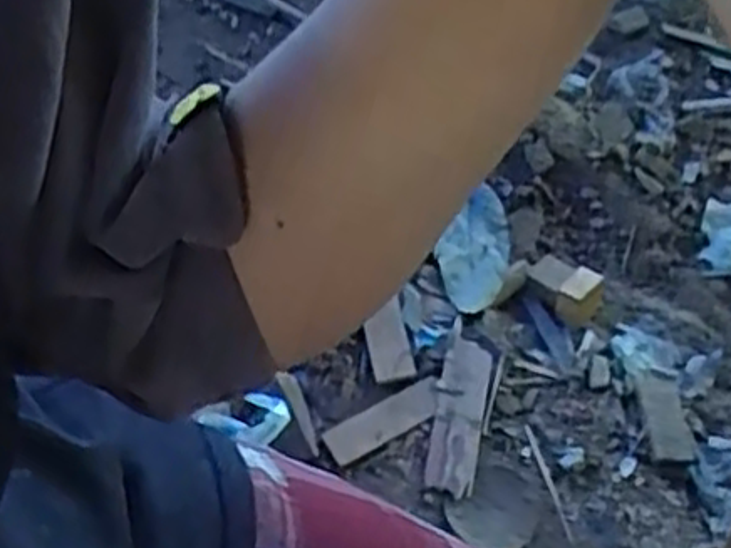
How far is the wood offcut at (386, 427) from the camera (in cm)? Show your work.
Opposite edges: (328, 451), (436, 391)
Physical size ≈ 13.1 cm
Size in the image = sqrt((436 - 328)^2 + (451 - 391)^2) = 124 px
Focal length ≈ 1090 px
Distance from the camera = focal length * physical size / size in the image = 1090 * 13.1 / 124 = 115.2 cm
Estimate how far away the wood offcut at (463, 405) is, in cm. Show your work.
Opposite edges: (474, 338), (441, 492)
Physical size ≈ 16.8 cm
Size in the image = sqrt((474 - 441)^2 + (492 - 338)^2) = 157 px
Distance from the camera = focal length * physical size / size in the image = 1090 * 16.8 / 157 = 116.6 cm
